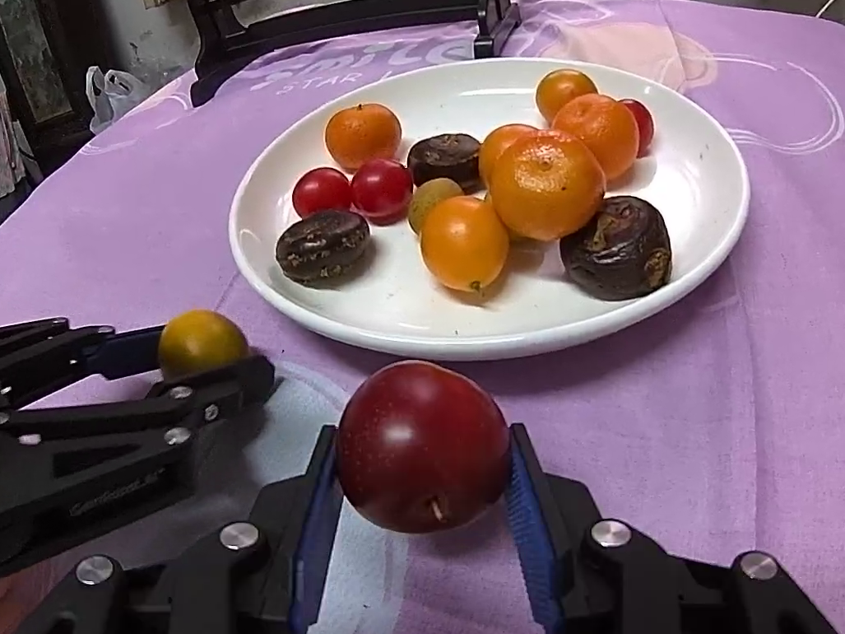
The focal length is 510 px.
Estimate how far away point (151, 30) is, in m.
1.21
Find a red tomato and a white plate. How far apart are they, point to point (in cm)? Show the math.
Red tomato: at (381, 188), depth ≈ 23.5 cm
White plate: at (390, 306), depth ≈ 20.7 cm
Difference in the image plane ≈ 5.7 cm
Depth difference = 23.5 − 20.7 = 2.8 cm
Straight-line distance = √(difference in the image plane² + depth difference²) = √(5.7² + 2.8²) = 6.4 cm
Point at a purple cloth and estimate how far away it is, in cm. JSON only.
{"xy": [742, 414], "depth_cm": 14.5}
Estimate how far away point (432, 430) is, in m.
0.10
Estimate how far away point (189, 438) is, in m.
0.12
